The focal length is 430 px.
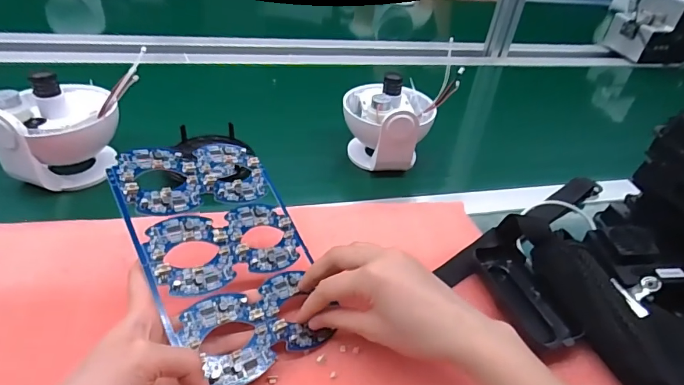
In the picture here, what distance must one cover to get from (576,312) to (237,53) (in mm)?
711

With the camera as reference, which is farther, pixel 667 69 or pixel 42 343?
pixel 667 69

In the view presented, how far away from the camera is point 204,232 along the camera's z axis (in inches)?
13.80

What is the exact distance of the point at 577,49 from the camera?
3.627ft

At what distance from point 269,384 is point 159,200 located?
0.165 meters

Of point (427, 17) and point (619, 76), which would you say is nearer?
point (619, 76)

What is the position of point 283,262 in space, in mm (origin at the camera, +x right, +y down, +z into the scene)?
(-51, 61, 377)

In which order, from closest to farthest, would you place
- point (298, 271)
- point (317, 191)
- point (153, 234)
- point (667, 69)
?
1. point (153, 234)
2. point (298, 271)
3. point (317, 191)
4. point (667, 69)

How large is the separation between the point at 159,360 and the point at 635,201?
0.529 meters

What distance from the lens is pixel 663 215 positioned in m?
0.460

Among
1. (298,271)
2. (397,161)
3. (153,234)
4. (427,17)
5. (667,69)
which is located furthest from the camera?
(427,17)

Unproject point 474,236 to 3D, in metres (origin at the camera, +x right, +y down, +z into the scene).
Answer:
(0.142, 0.047, 0.458)

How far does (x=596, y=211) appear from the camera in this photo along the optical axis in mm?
531

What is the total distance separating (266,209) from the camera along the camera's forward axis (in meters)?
0.400

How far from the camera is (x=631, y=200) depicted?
0.510 metres

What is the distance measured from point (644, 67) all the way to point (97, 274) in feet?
3.875

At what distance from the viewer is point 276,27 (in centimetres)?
134.6

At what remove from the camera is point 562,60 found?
3.553 ft

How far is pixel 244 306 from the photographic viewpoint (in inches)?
13.08

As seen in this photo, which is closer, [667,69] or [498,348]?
[498,348]

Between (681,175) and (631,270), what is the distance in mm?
111

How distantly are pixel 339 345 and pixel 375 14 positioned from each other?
3.689ft

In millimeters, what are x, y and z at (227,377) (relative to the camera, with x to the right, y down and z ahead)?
(-78, 126, 295)
